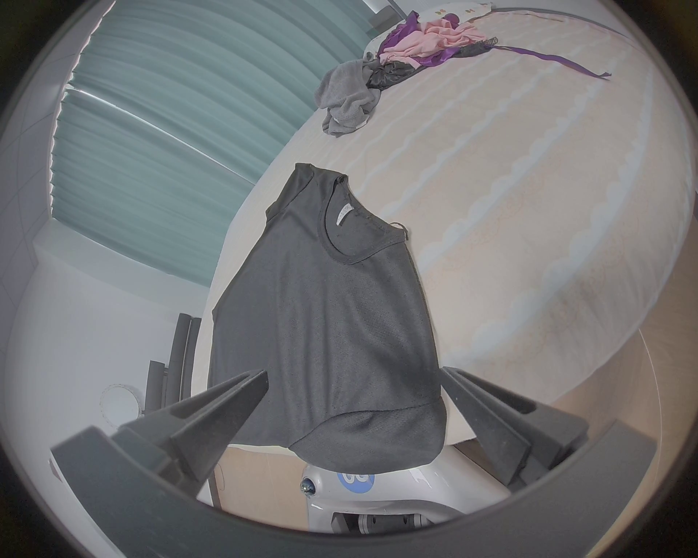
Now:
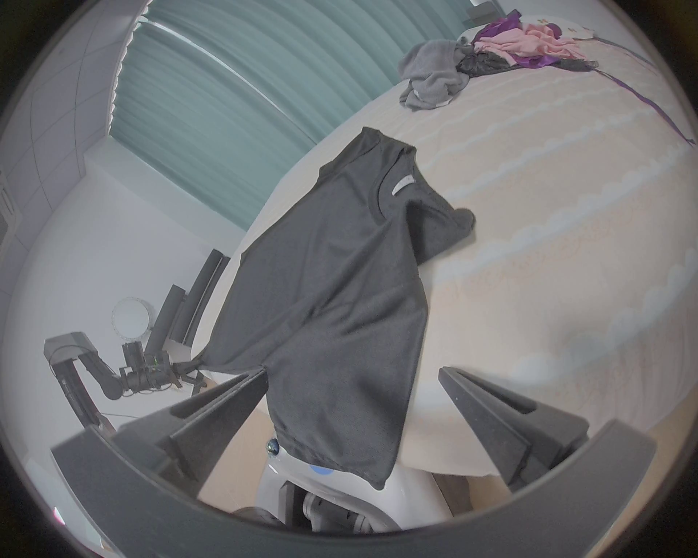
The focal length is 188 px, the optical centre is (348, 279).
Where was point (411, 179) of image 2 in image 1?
[350, 206]
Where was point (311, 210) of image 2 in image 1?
[268, 254]
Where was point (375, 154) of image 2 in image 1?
[313, 188]
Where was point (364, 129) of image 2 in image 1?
[297, 165]
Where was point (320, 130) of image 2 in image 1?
[255, 169]
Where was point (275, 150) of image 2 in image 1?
[217, 199]
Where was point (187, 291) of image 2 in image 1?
[166, 364]
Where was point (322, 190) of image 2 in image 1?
[273, 232]
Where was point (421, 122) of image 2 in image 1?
[346, 148]
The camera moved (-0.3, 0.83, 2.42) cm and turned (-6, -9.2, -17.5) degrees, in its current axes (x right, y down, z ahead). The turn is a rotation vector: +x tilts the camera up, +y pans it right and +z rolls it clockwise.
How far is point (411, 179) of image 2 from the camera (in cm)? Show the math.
In image 1: (350, 206)
Lens distortion: too large to triangulate
Depth ~ 19.4 cm
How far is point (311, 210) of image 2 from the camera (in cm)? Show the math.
In image 1: (268, 254)
Lens distortion: small
Without the rotation = (268, 254) rotated by (6, 9.2, 17.5) degrees = (313, 218)
Parallax in y = 218 - 210 = 8 px, too small to triangulate
Depth ~ 36.4 cm
